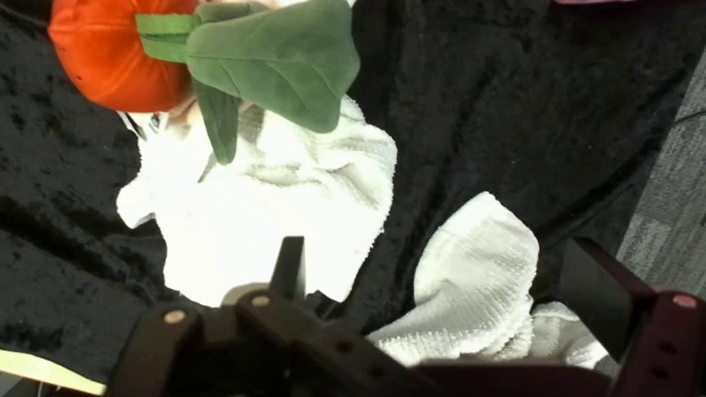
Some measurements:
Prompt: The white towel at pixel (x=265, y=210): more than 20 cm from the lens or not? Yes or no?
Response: yes

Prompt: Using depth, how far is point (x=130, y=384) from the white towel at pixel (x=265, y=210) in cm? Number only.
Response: 22.1

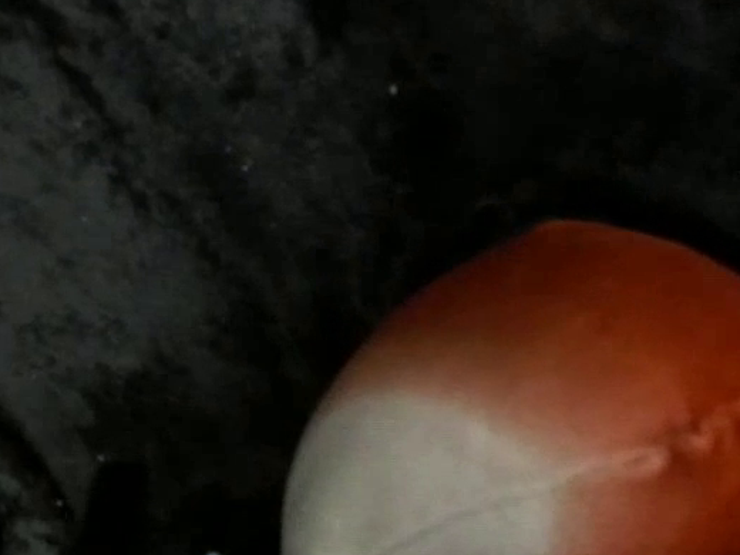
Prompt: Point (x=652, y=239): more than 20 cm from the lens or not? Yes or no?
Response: no

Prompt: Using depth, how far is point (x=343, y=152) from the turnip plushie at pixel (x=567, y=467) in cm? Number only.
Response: 6.5

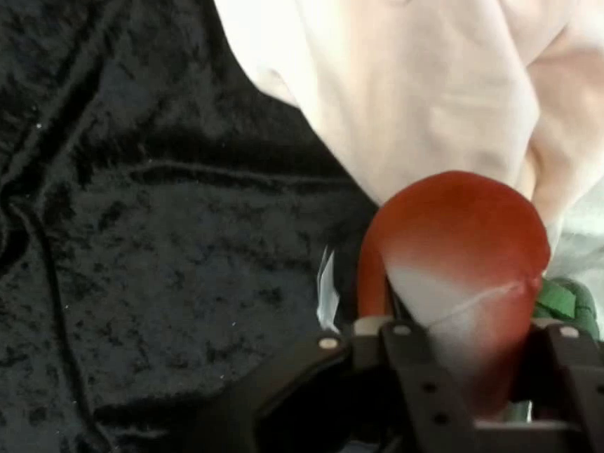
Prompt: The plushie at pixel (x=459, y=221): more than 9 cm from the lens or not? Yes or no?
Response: yes

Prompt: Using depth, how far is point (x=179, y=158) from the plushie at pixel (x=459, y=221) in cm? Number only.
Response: 21.0

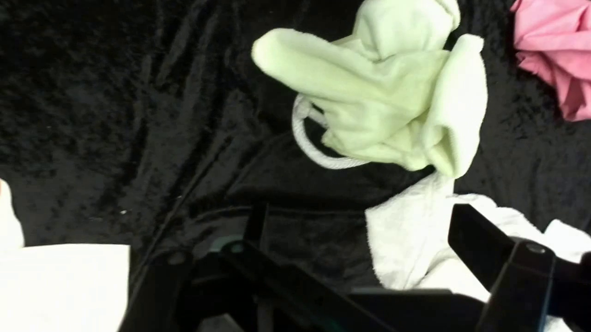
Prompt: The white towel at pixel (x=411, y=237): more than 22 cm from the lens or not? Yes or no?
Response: yes

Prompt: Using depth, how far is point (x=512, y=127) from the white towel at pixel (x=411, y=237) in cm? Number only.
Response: 19.7

